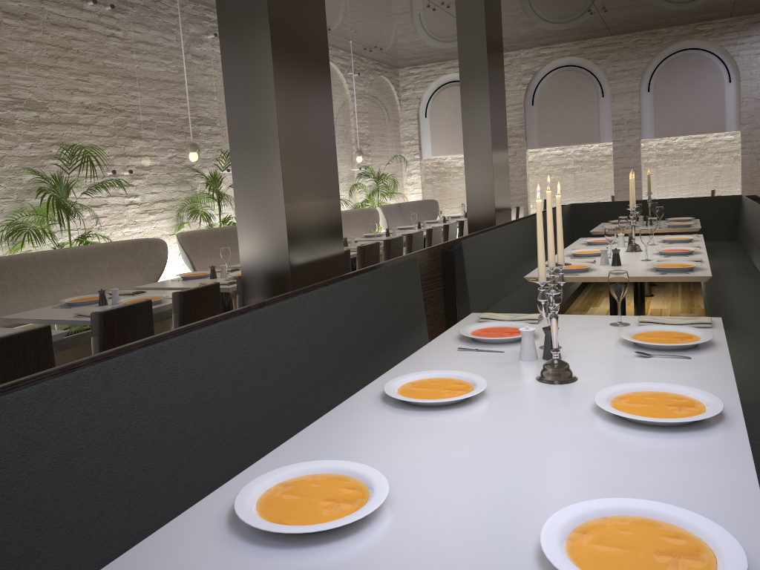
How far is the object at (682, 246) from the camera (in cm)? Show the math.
Edge pixels: (661, 246), (700, 246)
Physical size ≈ 30.2 cm
Size in the image = 700 − 661 = 39 px
Focal length ≈ 660 px
Depth = focal length × physical size ÷ size in the image = 660 × 30.2 ÷ 39 = 511.1 cm
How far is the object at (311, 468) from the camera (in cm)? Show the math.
Edge pixels: (234, 508), (388, 485)
Physical size ≈ 32.5 cm
Size in the image = √((388 − 234)² + (508 − 485)²) = 156 px
Depth = focal length × physical size ÷ size in the image = 660 × 32.5 ÷ 156 = 137.5 cm
